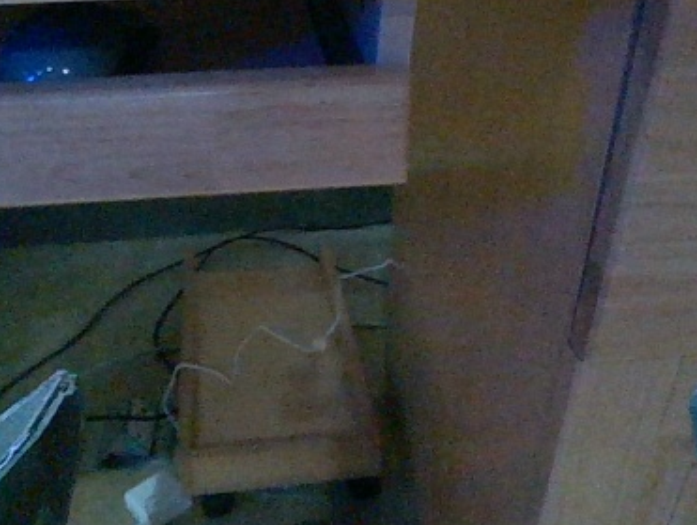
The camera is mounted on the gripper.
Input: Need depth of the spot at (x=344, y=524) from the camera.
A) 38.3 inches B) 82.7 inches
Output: A)
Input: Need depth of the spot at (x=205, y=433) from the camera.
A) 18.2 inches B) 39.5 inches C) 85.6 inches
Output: B)
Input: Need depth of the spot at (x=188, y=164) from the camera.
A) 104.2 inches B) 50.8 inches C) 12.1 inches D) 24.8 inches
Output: C)
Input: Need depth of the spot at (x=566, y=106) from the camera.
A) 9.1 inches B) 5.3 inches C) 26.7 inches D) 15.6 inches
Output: D)
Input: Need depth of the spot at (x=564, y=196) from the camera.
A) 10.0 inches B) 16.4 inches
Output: B)
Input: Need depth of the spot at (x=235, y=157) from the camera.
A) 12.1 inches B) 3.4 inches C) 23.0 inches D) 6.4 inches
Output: A)
